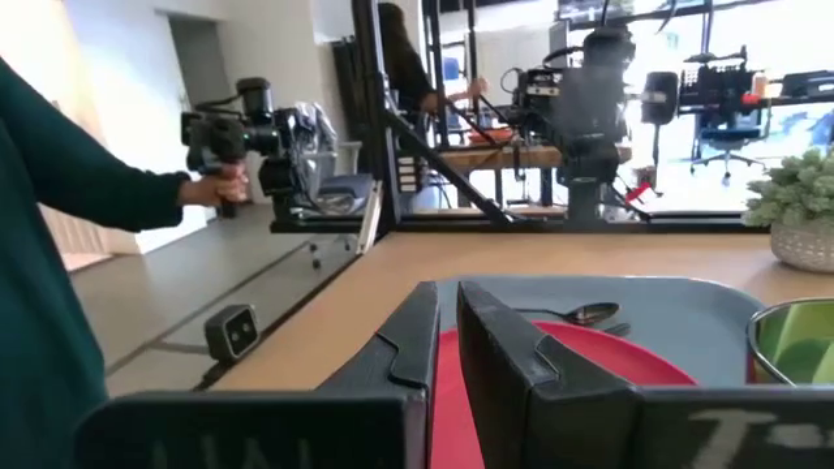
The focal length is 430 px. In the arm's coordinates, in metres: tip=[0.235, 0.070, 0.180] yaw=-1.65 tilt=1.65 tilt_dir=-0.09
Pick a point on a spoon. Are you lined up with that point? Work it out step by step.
Spoon: pixel (592, 313)
Spot straight below the gripper: below the image
Offset right in the image ≈ 0.168 m
Offset up in the image ≈ 0.320 m
Image right, in the arm's axes = (cos(yaw), sin(yaw)) = (cos(-1.65), sin(-1.65)) = (-0.079, -0.997)
Image up, in the arm's axes = (-sin(yaw), cos(yaw)) = (0.997, -0.079)
Move = offset right × image right + offset up × image up = 0.168 × (-0.079, -0.997) + 0.320 × (0.997, -0.079) = (0.306, -0.193) m
Goal = tip + move = (0.235, 0.070) + (0.306, -0.193) = (0.541, -0.123) m
Distance to move = √(0.306² + (-0.193)²) = 0.362 m
Lined up (within 0.02 m)? 0.362 ≥ 0.02, so no
